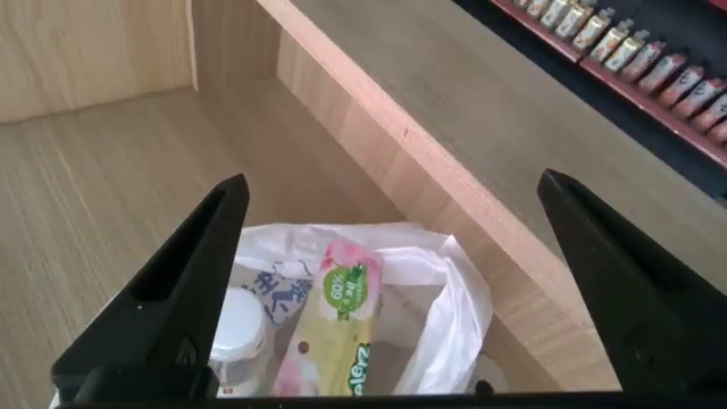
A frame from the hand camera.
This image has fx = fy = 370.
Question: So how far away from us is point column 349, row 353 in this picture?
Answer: ~26.2 centimetres

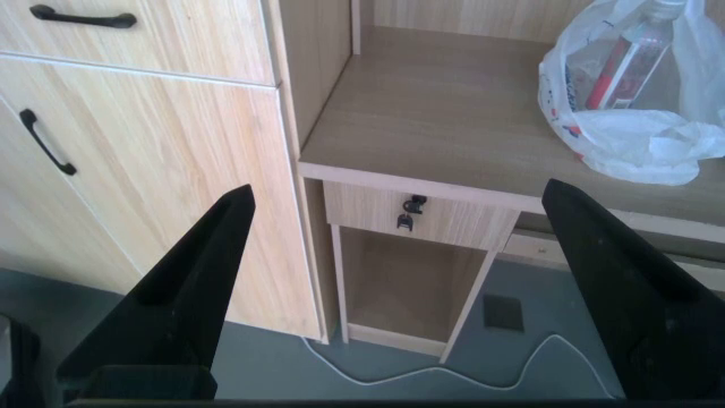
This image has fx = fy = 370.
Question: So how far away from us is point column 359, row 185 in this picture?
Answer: ~55.2 centimetres

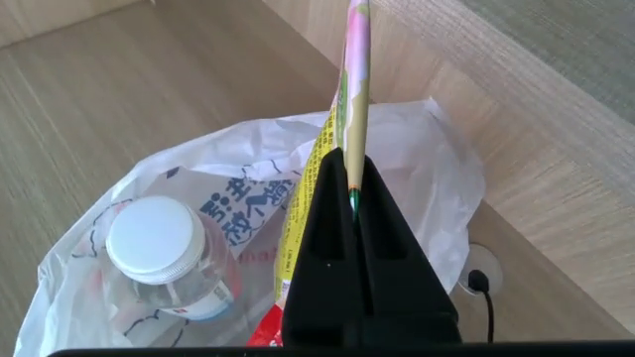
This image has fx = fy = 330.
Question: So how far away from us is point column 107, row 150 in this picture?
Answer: ~35.6 centimetres

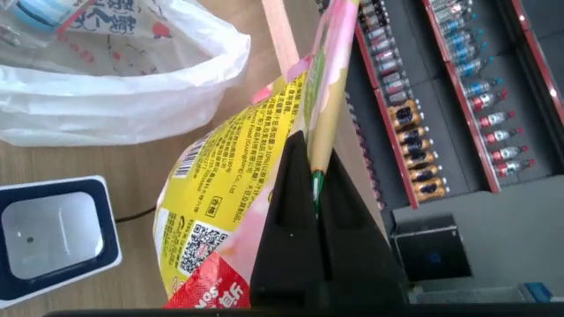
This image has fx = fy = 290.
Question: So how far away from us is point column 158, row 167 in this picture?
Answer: ~41.9 centimetres

